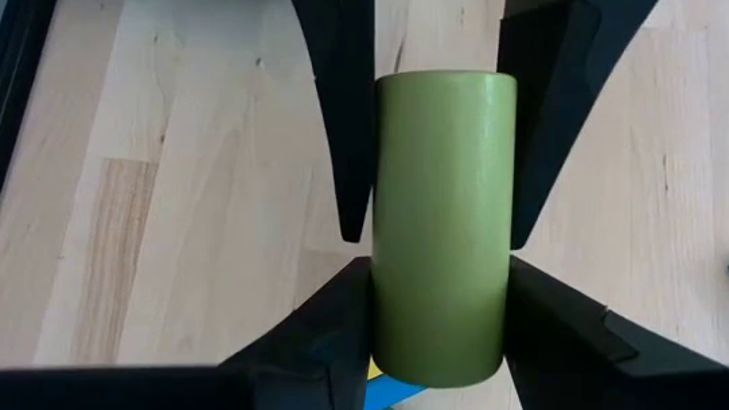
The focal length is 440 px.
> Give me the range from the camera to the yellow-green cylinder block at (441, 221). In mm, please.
81 mm
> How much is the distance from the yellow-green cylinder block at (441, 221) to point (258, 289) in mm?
189 mm
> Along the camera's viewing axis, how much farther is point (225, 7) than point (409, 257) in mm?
203 mm
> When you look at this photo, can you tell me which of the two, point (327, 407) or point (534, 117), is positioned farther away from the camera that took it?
point (534, 117)
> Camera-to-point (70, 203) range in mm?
266 mm
